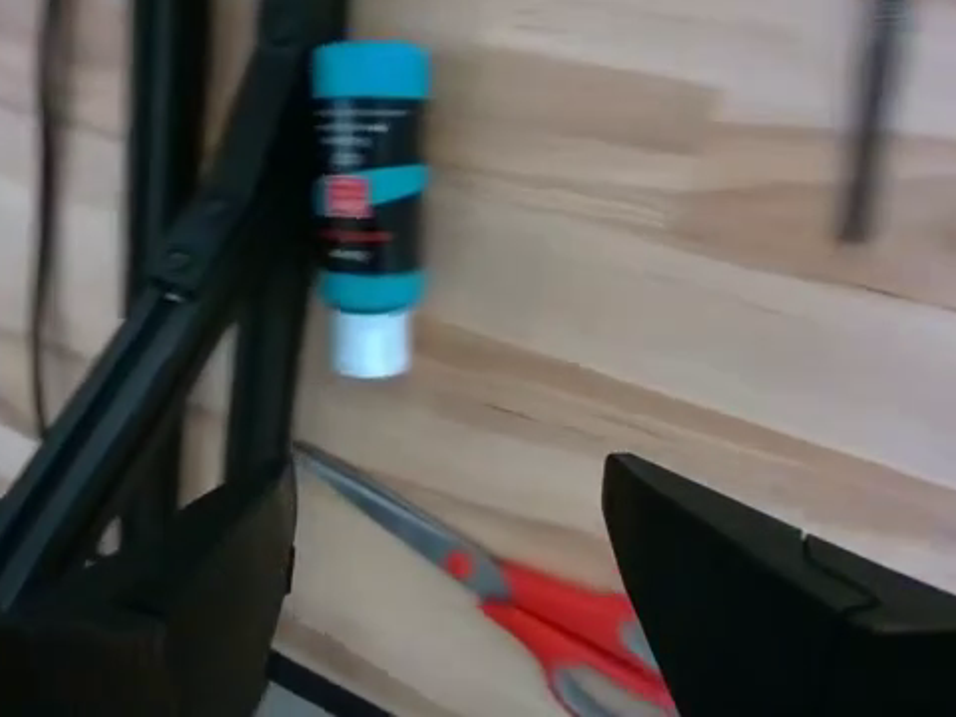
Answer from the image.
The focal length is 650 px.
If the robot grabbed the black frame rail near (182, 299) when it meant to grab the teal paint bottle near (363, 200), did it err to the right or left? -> Left.
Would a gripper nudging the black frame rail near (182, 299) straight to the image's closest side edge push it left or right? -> Left.
